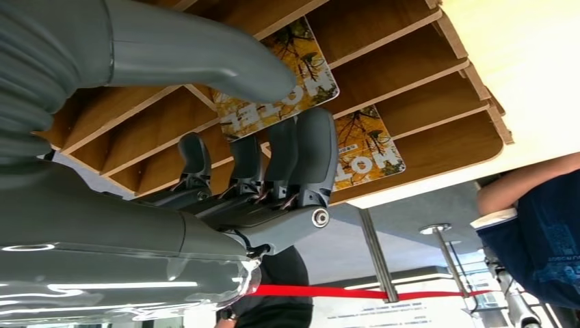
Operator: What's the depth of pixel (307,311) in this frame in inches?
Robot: That's 31.1 in.
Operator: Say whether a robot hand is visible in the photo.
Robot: Yes, it is.
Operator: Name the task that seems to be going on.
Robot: Handling cards at a wooden rack
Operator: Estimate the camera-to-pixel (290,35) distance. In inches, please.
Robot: Roughly 5.0 in.
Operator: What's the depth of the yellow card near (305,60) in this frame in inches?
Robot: Roughly 4.9 in from the viewpoint.
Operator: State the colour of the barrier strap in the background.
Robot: The barrier strap is red.
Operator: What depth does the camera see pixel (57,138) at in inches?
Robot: 6.6 in.
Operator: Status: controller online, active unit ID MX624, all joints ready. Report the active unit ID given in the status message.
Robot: MX624
